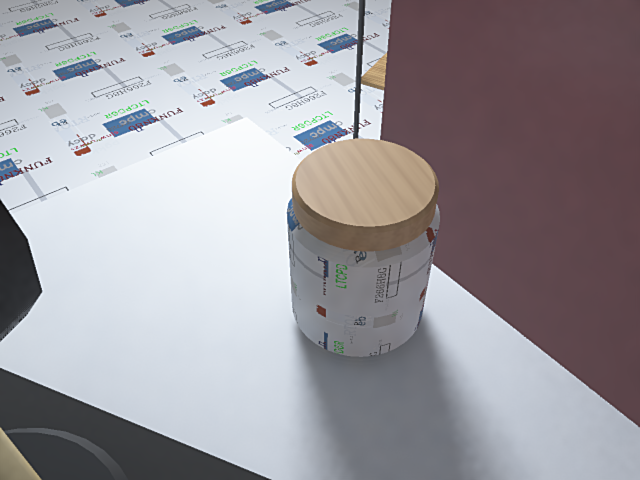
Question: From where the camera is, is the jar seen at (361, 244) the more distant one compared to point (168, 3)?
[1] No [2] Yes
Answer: 1

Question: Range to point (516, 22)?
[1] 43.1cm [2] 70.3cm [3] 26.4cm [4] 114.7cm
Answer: 1

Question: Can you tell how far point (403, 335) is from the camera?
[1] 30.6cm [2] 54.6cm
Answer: 1

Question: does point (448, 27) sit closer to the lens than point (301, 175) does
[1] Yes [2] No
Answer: 2

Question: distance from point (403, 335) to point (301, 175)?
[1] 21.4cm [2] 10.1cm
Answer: 2

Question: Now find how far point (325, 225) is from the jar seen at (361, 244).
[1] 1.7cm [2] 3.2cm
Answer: 1

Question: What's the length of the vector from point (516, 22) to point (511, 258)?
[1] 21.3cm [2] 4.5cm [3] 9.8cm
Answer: 1

